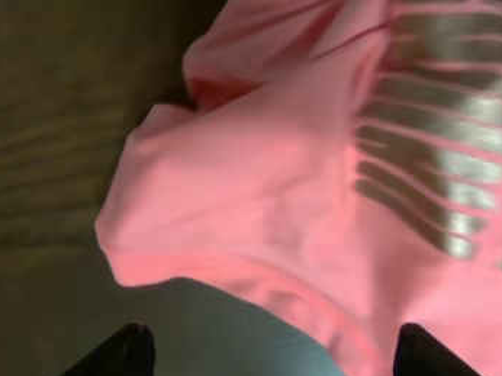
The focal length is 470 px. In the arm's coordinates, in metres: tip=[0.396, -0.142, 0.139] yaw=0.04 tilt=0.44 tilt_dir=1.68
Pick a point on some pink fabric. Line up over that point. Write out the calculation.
Pink fabric: pixel (451, 141)
Spot straight below the gripper: (273, 247)
Error right in the picture: about 0.071 m
Error up in the picture: about 0.049 m
Picture right, in the arm's axes = (cos(yaw), sin(yaw)) = (cos(0.04), sin(0.04)) = (0.999, 0.040)
Picture up, in the arm's axes = (-sin(yaw), cos(yaw)) = (-0.040, 0.999)
Move = error right * picture right + error up * picture up = 0.071 * (0.999, 0.040) + 0.049 * (-0.040, 0.999) = (0.069, 0.052) m
Goal = tip + move = (0.396, -0.142) + (0.069, 0.052) = (0.465, -0.090) m
Length of the move = sqrt(0.069^2 + 0.052^2) = 0.086 m
Lined up before moving (within 0.02 m)? 0.086 >= 0.02, so no
